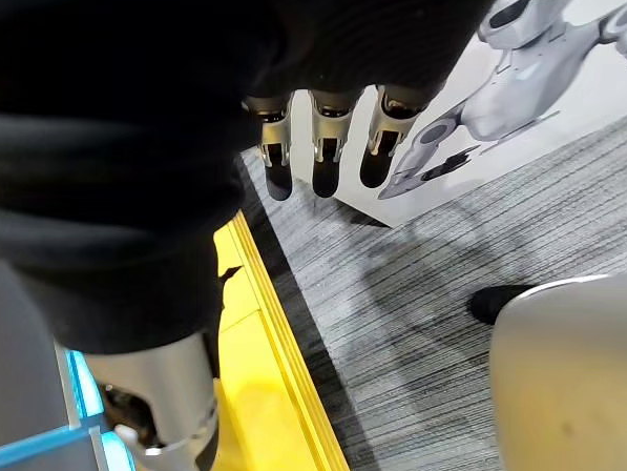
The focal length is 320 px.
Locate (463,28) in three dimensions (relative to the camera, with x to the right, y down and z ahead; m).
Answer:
(0.030, -0.041, 0.064)

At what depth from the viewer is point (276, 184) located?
16.2 cm

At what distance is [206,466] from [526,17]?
31.2 centimetres

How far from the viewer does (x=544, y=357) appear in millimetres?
145

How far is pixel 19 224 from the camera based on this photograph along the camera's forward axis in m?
0.04

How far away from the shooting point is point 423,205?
53.3cm

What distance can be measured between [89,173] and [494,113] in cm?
37.8

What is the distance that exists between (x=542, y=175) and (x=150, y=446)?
0.59 meters

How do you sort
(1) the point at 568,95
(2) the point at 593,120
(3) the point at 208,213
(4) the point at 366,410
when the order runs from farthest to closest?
(4) the point at 366,410 > (2) the point at 593,120 > (1) the point at 568,95 > (3) the point at 208,213

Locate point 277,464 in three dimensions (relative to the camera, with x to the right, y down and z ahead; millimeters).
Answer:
(-54, 341, 458)

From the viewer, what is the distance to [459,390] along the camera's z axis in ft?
1.74

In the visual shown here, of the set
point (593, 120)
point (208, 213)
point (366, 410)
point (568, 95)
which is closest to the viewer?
point (208, 213)

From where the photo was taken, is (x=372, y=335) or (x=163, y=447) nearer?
(x=163, y=447)

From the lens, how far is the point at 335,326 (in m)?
0.65

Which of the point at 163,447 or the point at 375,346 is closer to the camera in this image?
the point at 163,447

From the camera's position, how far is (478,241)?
0.54 metres

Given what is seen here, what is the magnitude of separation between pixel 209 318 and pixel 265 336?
453 mm

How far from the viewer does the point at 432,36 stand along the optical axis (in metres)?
0.06

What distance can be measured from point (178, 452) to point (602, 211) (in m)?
0.60

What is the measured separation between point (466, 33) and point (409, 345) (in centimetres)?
58.1

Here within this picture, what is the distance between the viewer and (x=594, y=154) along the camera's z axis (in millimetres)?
468

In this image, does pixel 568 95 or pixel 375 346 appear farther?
pixel 375 346

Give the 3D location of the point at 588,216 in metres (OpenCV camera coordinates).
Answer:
(0.400, -0.028, 0.468)
